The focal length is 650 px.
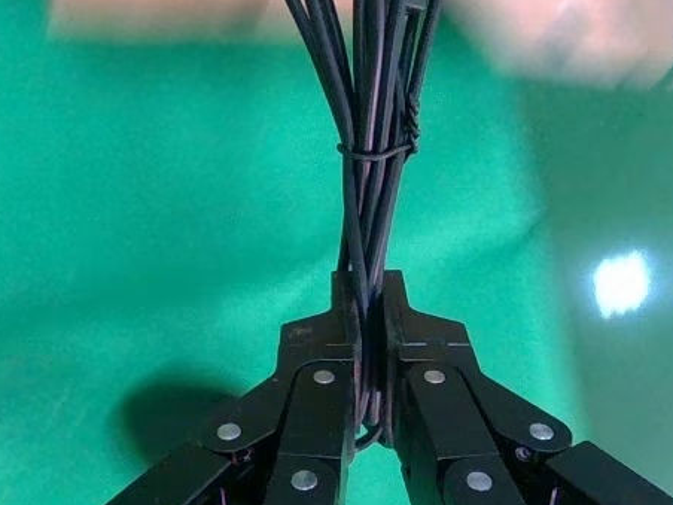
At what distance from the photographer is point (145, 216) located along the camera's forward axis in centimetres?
31.3

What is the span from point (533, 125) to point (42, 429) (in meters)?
0.335

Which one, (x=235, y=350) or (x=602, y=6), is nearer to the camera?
(x=235, y=350)

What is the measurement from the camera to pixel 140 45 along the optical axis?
0.322 metres

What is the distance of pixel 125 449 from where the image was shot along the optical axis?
0.969ft

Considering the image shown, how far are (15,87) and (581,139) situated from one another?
34.3 centimetres

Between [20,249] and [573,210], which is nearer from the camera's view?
[20,249]

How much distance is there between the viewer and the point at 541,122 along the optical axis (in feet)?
1.400

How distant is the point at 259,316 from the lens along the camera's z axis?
0.330 meters

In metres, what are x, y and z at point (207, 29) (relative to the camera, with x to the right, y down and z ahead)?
(-0.066, -0.114, 0.337)

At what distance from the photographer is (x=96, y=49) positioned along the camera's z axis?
0.313 metres

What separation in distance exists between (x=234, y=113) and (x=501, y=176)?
17.1 centimetres

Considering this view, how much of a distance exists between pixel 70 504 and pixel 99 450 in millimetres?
26

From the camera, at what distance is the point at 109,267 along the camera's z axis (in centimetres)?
30.3

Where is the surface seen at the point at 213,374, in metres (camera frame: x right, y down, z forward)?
(-0.061, 0.060, 0.317)

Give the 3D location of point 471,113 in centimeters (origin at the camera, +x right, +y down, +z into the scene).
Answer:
(8.2, -8.4, 40.2)

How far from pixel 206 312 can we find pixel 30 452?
0.328 feet

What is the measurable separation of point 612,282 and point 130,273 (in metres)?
0.315

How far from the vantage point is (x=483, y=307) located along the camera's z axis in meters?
0.391

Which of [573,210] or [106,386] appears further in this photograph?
[573,210]

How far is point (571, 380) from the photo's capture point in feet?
1.362
